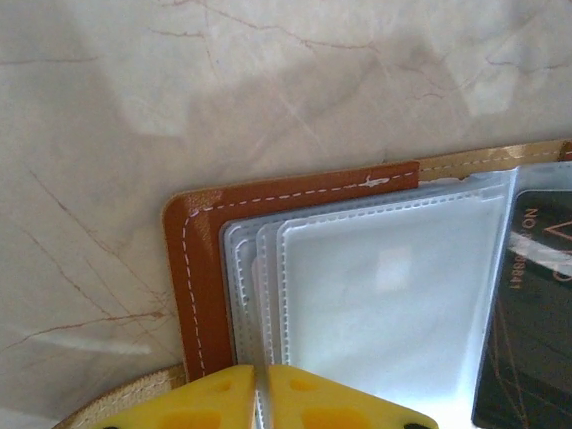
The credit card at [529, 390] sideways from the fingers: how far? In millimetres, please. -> Right: 71 millimetres.
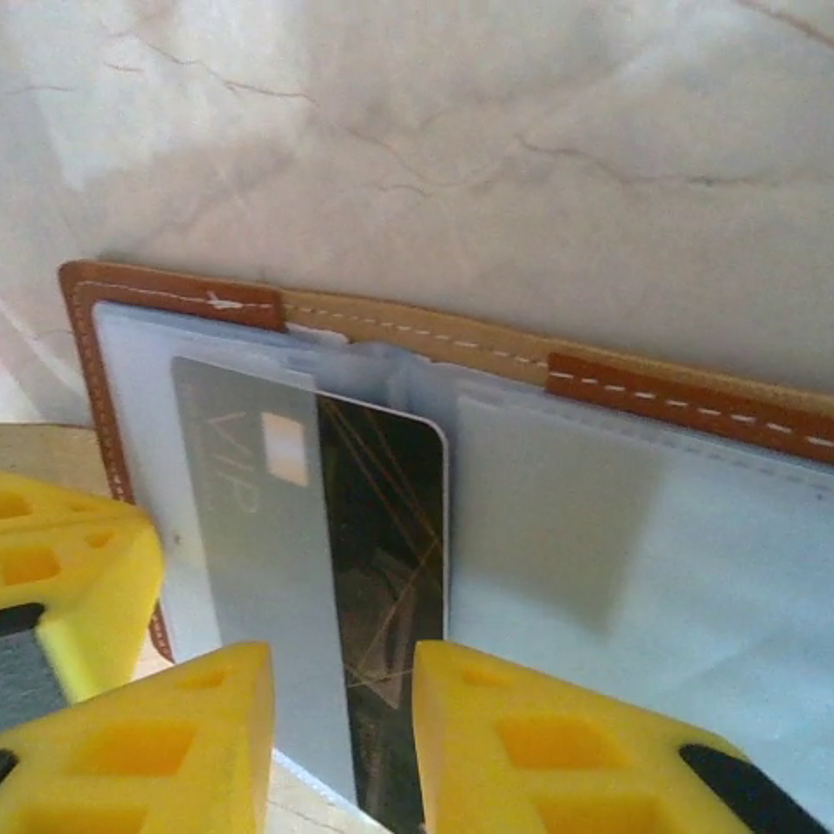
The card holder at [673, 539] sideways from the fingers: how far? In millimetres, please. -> Right: 37 millimetres.
